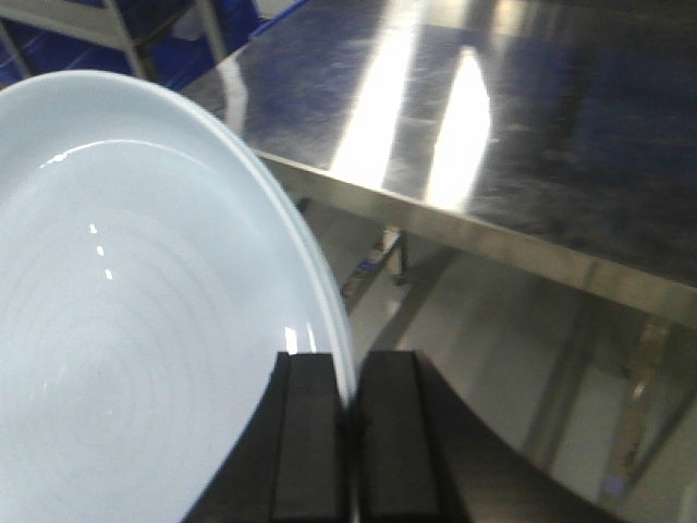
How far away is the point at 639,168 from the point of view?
48.8 centimetres

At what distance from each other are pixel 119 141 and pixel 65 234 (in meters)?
0.036

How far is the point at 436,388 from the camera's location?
0.317 feet

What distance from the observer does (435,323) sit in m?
1.536

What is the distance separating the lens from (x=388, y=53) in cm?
68.7

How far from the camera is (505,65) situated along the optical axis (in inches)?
24.95

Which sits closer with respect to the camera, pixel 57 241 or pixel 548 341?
pixel 57 241

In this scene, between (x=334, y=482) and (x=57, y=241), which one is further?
(x=57, y=241)

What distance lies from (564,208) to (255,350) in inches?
15.00

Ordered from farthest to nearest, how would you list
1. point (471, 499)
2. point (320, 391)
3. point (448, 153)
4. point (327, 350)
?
point (448, 153) → point (327, 350) → point (320, 391) → point (471, 499)

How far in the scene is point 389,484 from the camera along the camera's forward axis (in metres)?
0.078

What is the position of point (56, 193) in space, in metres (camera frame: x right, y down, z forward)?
(-0.090, -0.015, 0.167)

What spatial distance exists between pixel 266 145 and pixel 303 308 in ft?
1.484

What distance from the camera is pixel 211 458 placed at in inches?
5.88

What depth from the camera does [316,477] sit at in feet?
0.252

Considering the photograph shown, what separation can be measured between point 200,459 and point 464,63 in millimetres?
595

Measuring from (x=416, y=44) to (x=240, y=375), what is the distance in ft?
2.081

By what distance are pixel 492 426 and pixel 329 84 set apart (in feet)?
3.315

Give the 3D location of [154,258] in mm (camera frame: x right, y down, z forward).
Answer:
(-57, 4, 158)

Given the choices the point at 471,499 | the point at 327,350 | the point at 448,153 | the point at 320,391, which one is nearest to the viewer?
the point at 471,499

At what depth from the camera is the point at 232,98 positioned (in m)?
0.649

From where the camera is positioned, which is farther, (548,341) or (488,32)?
(548,341)

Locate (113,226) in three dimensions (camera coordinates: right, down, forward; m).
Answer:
(-0.070, -0.005, 0.162)
